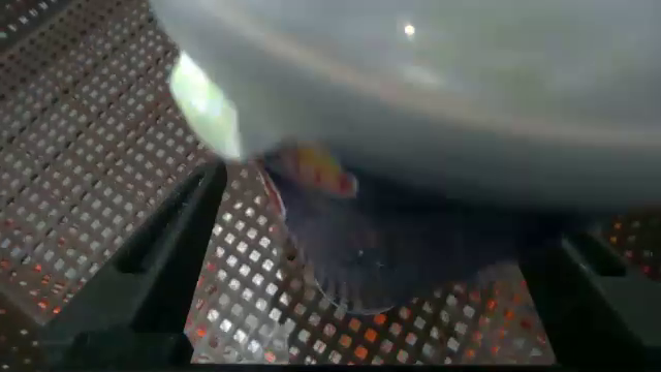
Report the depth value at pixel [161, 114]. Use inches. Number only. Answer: 9.7
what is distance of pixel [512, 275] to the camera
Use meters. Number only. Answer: 0.203
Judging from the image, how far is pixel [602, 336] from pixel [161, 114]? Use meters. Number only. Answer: 0.265
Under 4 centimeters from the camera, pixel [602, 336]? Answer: No.
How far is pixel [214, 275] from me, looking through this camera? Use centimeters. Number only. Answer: 21.0
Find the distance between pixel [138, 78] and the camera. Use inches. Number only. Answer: 10.0
